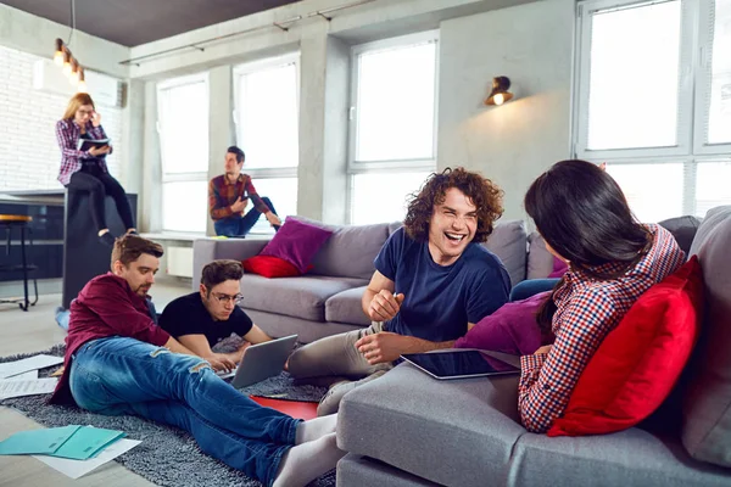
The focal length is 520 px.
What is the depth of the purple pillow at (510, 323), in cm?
157.5
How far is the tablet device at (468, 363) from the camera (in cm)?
143.7
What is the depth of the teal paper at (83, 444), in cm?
181.2
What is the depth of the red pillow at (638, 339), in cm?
99.9
